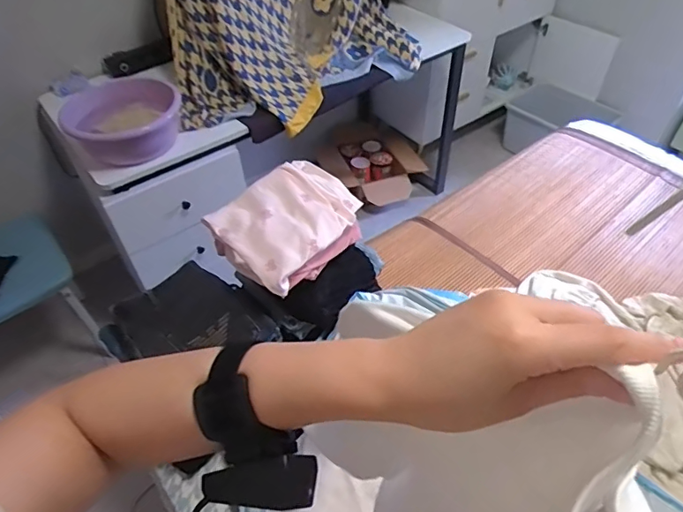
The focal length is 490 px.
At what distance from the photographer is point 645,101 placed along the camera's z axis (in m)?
2.353

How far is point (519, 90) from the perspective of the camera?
2.666 m

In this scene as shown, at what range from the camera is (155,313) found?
0.965 meters

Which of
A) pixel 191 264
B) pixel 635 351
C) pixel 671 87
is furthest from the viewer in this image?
pixel 671 87

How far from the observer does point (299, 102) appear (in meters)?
1.508

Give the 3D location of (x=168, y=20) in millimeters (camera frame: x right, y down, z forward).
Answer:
(-498, -679, 1421)

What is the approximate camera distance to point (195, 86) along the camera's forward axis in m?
1.489

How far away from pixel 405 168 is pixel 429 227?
0.975 meters

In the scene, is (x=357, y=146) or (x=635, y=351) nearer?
(x=635, y=351)

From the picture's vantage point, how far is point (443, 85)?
78.79 inches

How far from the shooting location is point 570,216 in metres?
1.464

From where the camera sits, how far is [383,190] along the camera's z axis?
224.7cm

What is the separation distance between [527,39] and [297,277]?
2117mm

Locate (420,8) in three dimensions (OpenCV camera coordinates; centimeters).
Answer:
(30.1, -94.2, 187.3)

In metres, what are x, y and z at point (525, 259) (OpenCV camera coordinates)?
(0.505, 0.011, 1.352)

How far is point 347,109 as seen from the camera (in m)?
2.317

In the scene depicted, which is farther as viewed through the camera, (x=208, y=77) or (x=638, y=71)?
(x=638, y=71)

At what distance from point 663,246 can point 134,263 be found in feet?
5.149

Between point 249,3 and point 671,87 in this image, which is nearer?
point 249,3

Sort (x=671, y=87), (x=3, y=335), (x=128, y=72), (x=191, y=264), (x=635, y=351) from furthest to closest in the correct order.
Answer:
(x=671, y=87) > (x=128, y=72) > (x=3, y=335) > (x=191, y=264) > (x=635, y=351)

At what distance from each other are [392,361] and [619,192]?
153.5 cm

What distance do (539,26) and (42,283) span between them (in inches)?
94.16

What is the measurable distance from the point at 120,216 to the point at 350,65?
88.9 centimetres
